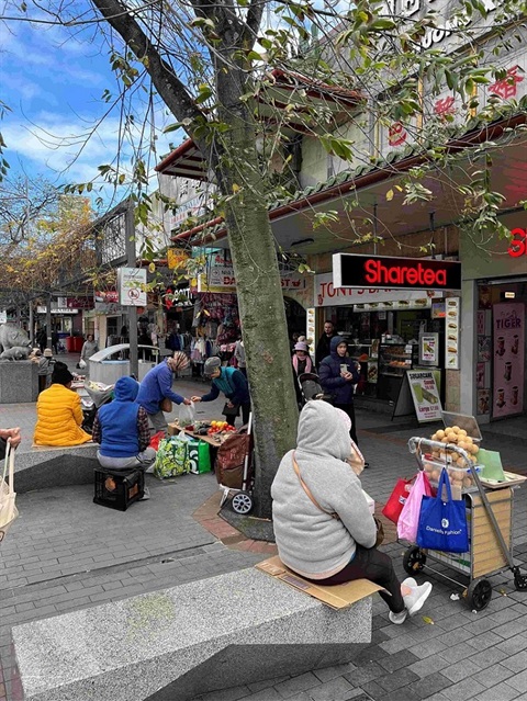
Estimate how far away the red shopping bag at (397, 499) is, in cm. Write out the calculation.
Opposite edges: (405, 478), (388, 520)
Real size: about 34.6 cm
Apparent size = sqrt((405 - 388)^2 + (520 - 478)^2) = 45 px
Focal length: about 530 px
Depth = focal length * real size / apparent size = 530 * 34.6 / 45 = 407.5 cm
